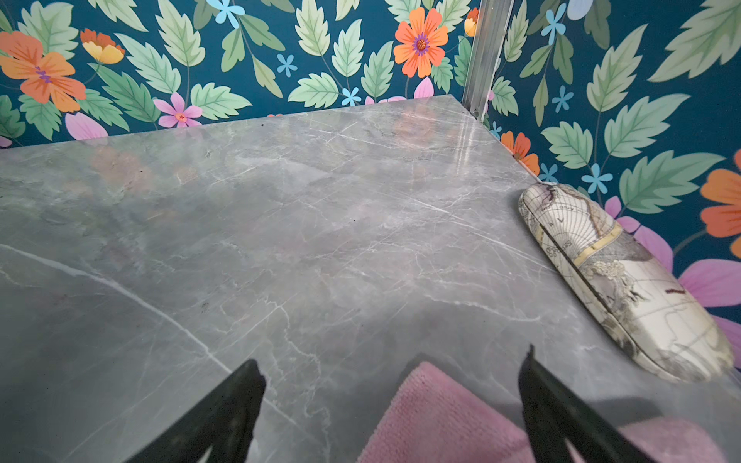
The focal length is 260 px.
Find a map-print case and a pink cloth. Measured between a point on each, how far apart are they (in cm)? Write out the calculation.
Map-print case: pixel (625, 288), depth ≈ 16.8 cm
Pink cloth: pixel (441, 417), depth ≈ 15.0 cm
Gap in the image plane ≈ 14.0 cm
Depth gap = 16.8 - 15.0 = 1.8 cm
Straight-line distance = √(gap in the image plane² + depth gap²) = √(14.0² + 1.8²) = 14.1 cm
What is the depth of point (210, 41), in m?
0.339
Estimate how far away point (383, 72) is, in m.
0.414
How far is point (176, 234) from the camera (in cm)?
24.6
